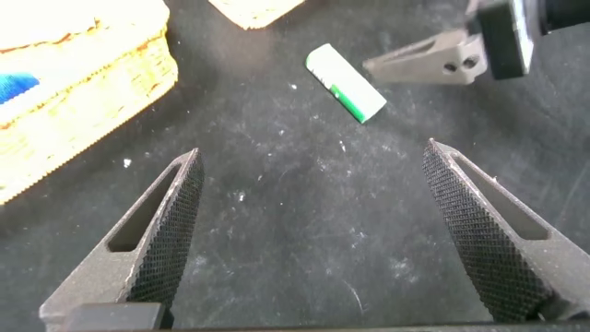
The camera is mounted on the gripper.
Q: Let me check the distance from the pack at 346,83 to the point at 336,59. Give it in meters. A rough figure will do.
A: 0.03m.
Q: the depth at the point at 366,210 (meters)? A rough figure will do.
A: 0.25m.
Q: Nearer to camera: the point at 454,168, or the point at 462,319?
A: The point at 454,168.
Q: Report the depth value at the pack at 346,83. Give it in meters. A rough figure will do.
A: 0.28m.
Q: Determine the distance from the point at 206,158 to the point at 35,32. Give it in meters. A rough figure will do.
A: 0.17m.
